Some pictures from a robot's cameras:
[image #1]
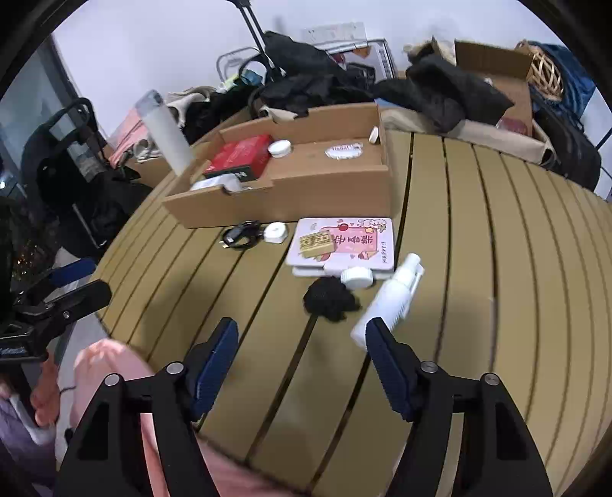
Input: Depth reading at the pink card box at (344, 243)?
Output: 0.228 meters.
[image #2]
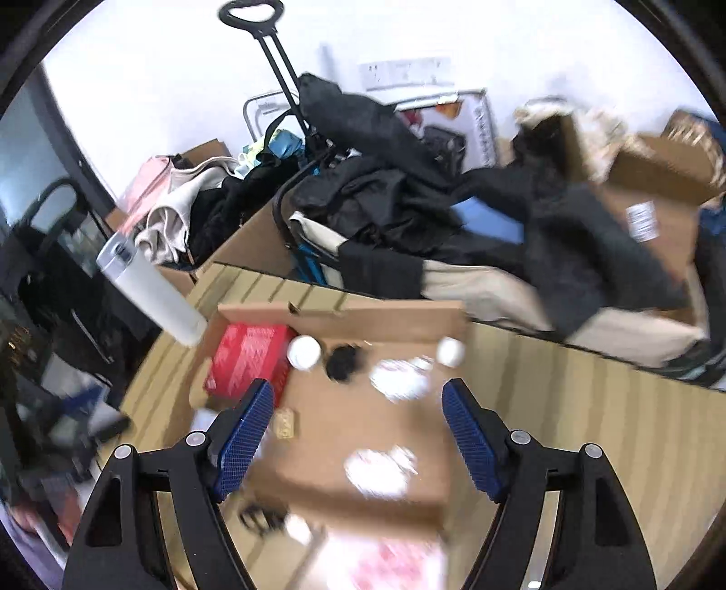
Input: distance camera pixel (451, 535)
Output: 0.185 meters.
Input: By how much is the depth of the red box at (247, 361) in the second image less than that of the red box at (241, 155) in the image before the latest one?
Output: 0.049 meters.
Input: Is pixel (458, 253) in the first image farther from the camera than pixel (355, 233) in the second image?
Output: No.
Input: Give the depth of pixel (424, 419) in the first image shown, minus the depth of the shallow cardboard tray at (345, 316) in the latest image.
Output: -0.249 meters.
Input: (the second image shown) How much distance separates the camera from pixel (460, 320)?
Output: 0.253 meters.
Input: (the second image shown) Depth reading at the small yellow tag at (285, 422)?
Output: 0.289 meters.
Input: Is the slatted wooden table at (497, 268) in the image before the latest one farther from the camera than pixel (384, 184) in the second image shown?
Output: No.
